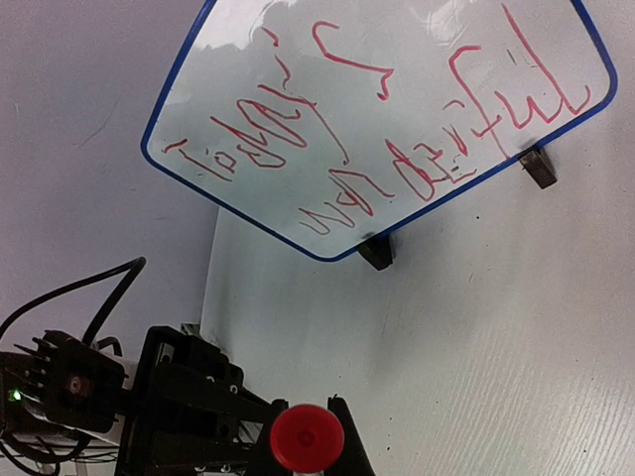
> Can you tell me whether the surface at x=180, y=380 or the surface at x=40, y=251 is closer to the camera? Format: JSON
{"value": "surface at x=180, y=380"}
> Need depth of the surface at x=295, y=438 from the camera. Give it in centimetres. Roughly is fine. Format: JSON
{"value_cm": 7}
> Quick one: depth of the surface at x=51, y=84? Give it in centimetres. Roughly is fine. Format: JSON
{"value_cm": 47}
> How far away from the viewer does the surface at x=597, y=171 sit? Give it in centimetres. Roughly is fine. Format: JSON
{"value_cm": 16}
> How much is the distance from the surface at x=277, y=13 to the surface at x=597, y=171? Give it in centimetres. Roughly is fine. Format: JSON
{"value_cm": 22}
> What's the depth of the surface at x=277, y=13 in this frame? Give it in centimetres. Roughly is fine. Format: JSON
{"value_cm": 15}
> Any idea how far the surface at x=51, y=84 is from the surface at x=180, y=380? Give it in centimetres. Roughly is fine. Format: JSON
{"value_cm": 65}
